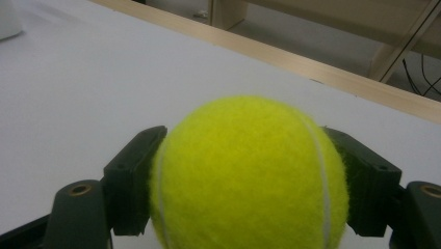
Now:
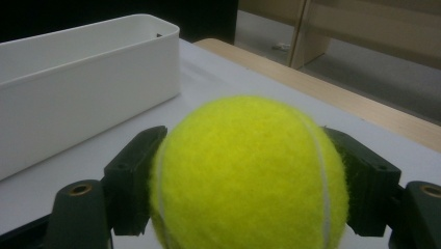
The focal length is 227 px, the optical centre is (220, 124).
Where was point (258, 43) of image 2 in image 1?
[179, 10]
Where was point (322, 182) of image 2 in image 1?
on the gripper
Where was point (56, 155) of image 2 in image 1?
out of view
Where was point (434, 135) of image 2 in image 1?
[277, 55]
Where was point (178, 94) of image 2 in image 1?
[21, 33]
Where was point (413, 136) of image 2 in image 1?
[261, 57]
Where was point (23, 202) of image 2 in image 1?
out of view
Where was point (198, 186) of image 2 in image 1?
moved
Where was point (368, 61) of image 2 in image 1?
[283, 25]
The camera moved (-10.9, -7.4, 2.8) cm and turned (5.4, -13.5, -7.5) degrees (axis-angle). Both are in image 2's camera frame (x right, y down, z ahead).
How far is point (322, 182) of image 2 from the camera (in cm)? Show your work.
Match in image 1: it moves with the camera, so can't triangulate
Depth ≈ 5.3 cm
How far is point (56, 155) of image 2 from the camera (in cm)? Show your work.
Match in image 1: out of view, so can't triangulate
Depth ≈ 24.8 cm
